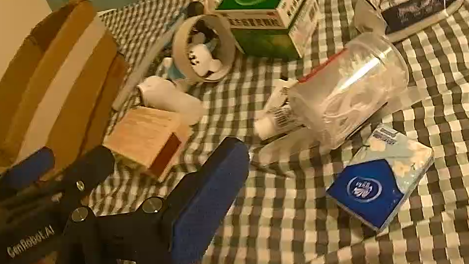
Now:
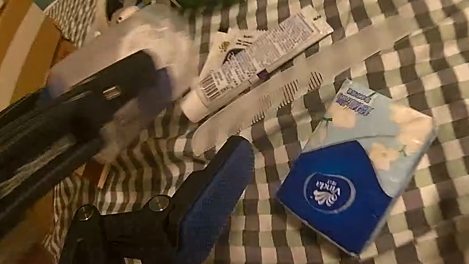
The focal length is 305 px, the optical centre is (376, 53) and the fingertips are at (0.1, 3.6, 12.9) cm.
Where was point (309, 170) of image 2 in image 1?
[352, 175]
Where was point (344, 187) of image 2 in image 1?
[375, 186]
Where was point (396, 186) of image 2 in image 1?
[407, 187]
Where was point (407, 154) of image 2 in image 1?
[415, 169]
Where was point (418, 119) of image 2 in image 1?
[424, 149]
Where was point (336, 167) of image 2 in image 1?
[370, 174]
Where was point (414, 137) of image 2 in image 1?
[420, 159]
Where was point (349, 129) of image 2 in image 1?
[381, 152]
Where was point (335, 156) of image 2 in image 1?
[370, 168]
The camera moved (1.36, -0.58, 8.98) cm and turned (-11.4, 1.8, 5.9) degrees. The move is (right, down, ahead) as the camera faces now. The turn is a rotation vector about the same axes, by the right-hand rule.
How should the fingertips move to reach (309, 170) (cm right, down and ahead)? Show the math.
Same point in image 1: (352, 175)
Lens distortion: too large to triangulate
Depth by eye ≈ 13.0 cm
Right of the camera ≈ -3.1 cm
Down from the camera ≈ 5.3 cm
Offset = (right, down, depth) - fingertips = (-3.1, 5.3, 13.0) - (0.1, 3.6, 12.9) = (-3.2, 1.7, 0.1) cm
Would closing now pinch that exact spot? maybe
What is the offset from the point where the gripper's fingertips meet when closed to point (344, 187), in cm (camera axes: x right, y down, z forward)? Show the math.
Same point in image 1: (375, 186)
Lens distortion: large, but it has little effect on this depth
Without the rotation = (375, 186) rotated by (11.4, -1.8, -5.9) degrees = (376, 119)
Parallax in y = 119 - 187 = -68 px
Pixels from centre = 119 - 53 = 66 px
Depth = (focal length * move down - pixels from centre * move ahead) / parallax = (305 * (-0.58) - 66 * 8.98) / (-68) = (-176.9 - 592.68) / (-68) = -769.58 / (-68) = 11.3 cm
Right of the camera ≈ -1.3 cm
Down from the camera ≈ 5.3 cm
Offset = (right, down, depth) - fingertips = (-1.3, 5.3, 11.3) - (0.1, 3.6, 12.9) = (-1.4, 1.7, -1.6) cm
Would closing now pinch that exact spot? maybe
